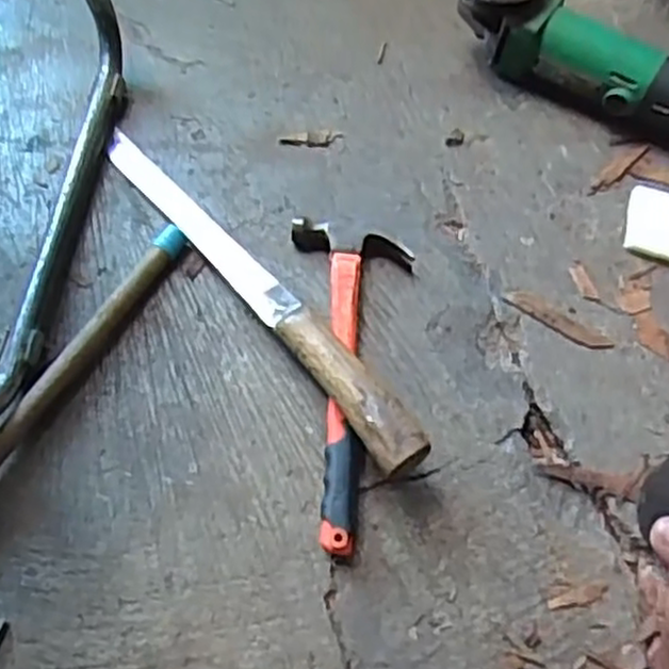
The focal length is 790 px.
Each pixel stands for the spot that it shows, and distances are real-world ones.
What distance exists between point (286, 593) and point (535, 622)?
0.163m

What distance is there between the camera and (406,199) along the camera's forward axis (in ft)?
2.218

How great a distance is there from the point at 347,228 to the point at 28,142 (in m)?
0.305

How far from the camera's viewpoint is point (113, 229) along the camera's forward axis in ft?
2.144

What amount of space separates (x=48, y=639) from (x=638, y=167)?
600 millimetres

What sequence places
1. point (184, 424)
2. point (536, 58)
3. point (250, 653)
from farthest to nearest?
point (536, 58), point (184, 424), point (250, 653)

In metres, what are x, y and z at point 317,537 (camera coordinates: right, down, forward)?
(-0.012, 0.139, 0.551)

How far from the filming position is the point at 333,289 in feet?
2.018

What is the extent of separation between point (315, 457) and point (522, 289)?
0.219 m

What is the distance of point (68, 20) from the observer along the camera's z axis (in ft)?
2.468

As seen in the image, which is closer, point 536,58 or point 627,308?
point 627,308

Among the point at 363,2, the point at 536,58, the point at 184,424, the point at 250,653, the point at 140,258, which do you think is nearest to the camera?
the point at 250,653

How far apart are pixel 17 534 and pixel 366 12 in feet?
1.878

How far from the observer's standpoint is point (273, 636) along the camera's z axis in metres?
0.521

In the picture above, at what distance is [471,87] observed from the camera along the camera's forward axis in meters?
0.733

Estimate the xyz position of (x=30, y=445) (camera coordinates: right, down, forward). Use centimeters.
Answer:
(-22.4, 8.2, 56.8)

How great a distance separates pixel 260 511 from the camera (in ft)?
1.825

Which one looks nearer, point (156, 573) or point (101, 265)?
point (156, 573)

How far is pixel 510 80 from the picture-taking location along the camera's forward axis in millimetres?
731

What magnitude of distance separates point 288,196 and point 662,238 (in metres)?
0.308

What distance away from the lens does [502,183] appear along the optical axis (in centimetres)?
69.1

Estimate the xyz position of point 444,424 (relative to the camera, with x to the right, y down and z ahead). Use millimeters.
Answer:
(80, 65, 589)

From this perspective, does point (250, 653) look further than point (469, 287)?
No
